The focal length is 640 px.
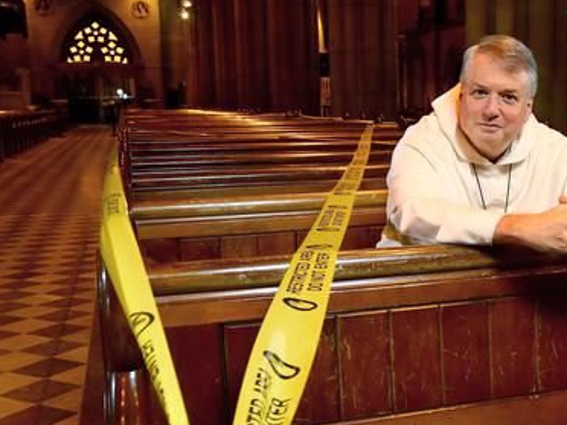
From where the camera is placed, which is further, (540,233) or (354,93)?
(354,93)

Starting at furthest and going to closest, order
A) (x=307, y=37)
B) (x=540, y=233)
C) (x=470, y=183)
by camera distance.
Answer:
(x=307, y=37) > (x=470, y=183) > (x=540, y=233)

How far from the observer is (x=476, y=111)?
2.01 metres

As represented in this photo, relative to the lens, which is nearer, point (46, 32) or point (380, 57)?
point (380, 57)

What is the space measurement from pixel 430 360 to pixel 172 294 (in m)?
0.72

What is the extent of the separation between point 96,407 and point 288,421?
5.17 feet

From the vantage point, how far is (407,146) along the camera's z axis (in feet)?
7.11

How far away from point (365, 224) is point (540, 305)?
4.08 ft

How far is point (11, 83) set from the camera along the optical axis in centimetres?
3557

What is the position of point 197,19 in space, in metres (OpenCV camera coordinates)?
(-3.81, -8.59, 27.84)

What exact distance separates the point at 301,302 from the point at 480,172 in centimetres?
92

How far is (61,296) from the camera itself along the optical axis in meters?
5.28

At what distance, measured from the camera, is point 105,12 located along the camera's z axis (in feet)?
127

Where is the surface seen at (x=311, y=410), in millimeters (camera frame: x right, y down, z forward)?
(75, 514, 1693)

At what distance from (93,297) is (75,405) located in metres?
1.97

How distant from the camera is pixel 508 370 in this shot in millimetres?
1803

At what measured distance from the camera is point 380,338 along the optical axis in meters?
1.71

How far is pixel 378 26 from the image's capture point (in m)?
11.2

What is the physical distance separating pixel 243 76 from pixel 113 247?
17594mm

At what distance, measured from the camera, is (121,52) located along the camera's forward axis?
39725 mm

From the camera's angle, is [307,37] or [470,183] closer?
[470,183]

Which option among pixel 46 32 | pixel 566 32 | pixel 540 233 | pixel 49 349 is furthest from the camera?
pixel 46 32

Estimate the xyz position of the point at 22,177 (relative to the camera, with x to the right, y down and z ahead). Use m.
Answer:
(-5.37, -0.74, 13.27)
